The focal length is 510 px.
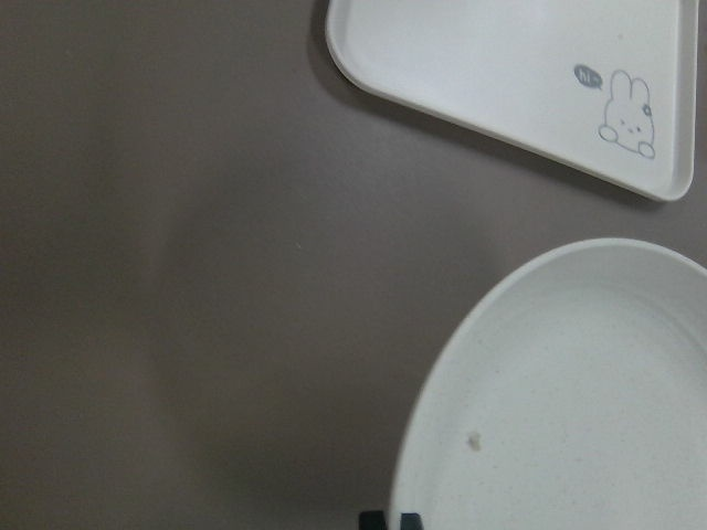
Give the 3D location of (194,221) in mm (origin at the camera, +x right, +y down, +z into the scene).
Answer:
(-78, -23, 252)

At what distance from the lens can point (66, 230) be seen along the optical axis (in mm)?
229

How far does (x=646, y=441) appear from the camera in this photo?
0.203m

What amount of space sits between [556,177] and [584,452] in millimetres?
211

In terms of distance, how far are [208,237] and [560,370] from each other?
0.557 feet

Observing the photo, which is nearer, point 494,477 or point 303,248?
point 494,477

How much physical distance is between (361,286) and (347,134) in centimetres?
8.7

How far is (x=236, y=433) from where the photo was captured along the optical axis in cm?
24.9

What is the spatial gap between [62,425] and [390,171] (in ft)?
0.680

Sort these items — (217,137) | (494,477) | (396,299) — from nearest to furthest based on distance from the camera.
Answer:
(494,477), (217,137), (396,299)

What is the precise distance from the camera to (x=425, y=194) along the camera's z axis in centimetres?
30.7

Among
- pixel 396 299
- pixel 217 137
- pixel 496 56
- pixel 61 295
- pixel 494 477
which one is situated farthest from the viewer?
pixel 496 56

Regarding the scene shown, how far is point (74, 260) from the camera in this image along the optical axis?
0.229m

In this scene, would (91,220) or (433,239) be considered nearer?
(91,220)

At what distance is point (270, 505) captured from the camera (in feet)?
0.824

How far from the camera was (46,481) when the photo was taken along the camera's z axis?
216mm

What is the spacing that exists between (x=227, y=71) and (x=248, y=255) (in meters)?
0.097

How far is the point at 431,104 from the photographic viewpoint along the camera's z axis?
0.309 meters

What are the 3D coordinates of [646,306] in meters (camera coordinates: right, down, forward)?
(0.115, 0.015, 0.202)

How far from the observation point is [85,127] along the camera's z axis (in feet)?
0.777

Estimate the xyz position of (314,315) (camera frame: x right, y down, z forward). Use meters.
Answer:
(-0.021, 0.025, 0.271)

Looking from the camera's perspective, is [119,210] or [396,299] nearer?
[119,210]

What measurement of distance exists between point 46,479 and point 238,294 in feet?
0.369
